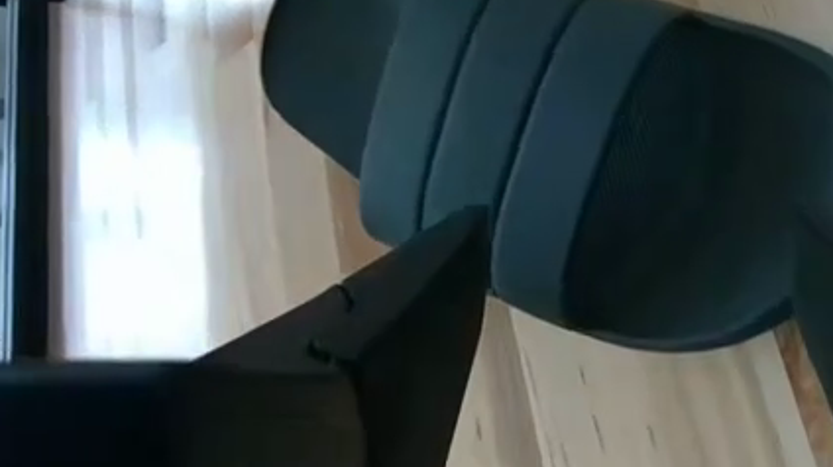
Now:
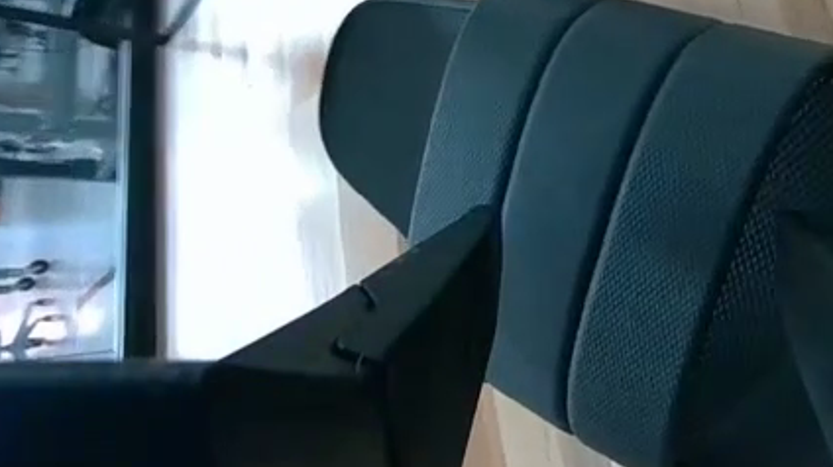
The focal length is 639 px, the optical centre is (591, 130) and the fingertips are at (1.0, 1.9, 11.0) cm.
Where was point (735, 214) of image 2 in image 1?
[611, 125]
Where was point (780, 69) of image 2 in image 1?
[647, 21]
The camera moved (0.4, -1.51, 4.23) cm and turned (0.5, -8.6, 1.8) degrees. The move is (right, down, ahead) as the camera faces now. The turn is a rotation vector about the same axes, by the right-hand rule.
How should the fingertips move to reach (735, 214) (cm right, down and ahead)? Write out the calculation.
Same point in image 1: (611, 125)
Lens distortion: small
Corrected for the turn = (611, 125) rotated by (-0.5, 8.6, -1.8) degrees = (708, 128)
Shift in y = 128 - 214 = -86 px
Pixels from centre = 128 - 130 = -2 px
Depth = (focal length × move down - pixels from centre × move ahead) / shift = (639 × (-1.51) - (-2) × 4.23) / (-86) = (-964.89 - (-8.46)) / (-86) = -956.43 / (-86) = 11.1 cm
Right of the camera = (x - centre x) × depth / focal length = (735 - 591) × 11.1 / 639 = 2.5 cm
Down from the camera = (y - centre y) × depth / focal length = (214 - 130) × 11.1 / 639 = 1.5 cm
From the fingertips = (right, down, depth) - fingertips = (2.5, 1.5, 11.1) - (1.0, 1.9, 11.0) = (1.5, -0.4, 0.1) cm
Would the fingertips close on that exact spot? yes
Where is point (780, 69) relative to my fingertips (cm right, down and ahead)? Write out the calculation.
Same point in image 1: (647, 21)
Lens distortion: small
Corrected for the turn = (647, 21) rotated by (-0.5, 8.6, -1.8) degrees = (742, 21)
Shift in y = 21 - 69 = -48 px
Pixels from centre = 21 - 130 = -109 px
Depth = (focal length × move down - pixels from centre × move ahead) / shift = (639 × (-1.51) - (-109) × 4.23) / (-48) = (-964.89 - (-461.07)) / (-48) = -503.82 / (-48) = 10.5 cm
Right of the camera = (x - centre x) × depth / focal length = (780 - 591) × 10.5 / 639 = 3.1 cm
Down from the camera = (y - centre y) × depth / focal length = (69 - 130) × 10.5 / 639 = -1.0 cm
From the fingertips = (right, down, depth) - fingertips = (3.1, -1.0, 10.5) - (1.0, 1.9, 11.0) = (2.1, -2.9, -0.5) cm
Would the fingertips close on that exact spot? no
